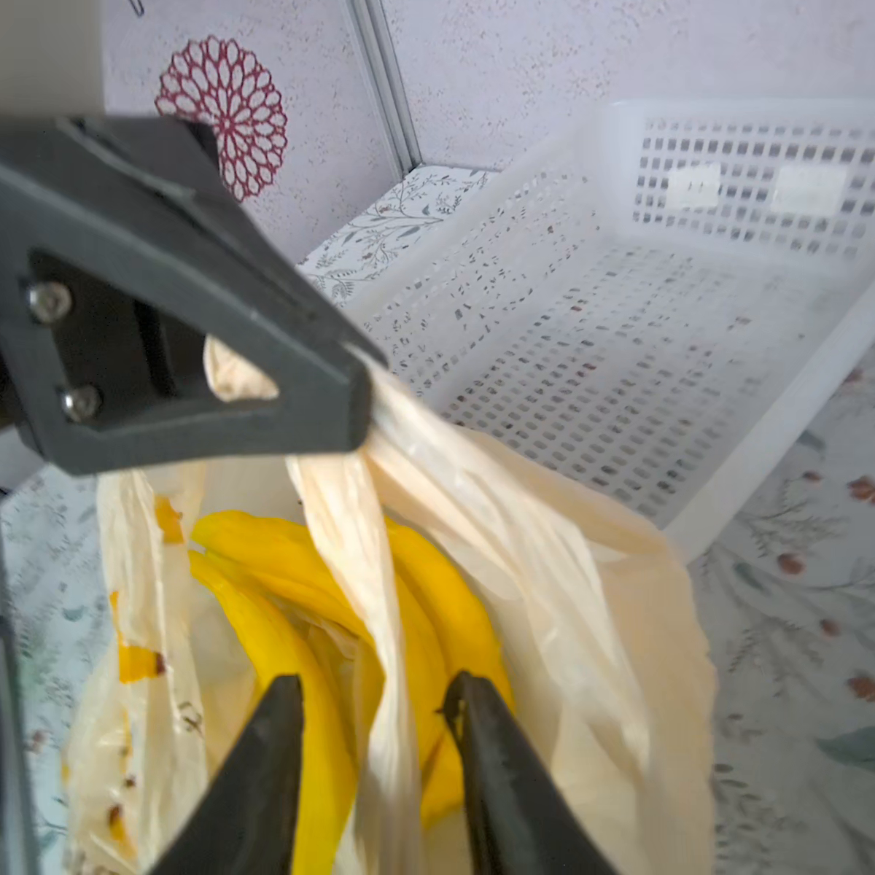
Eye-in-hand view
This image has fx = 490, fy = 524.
sideways offset of the basket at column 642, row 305 from fingertips = Right by 21 centimeters
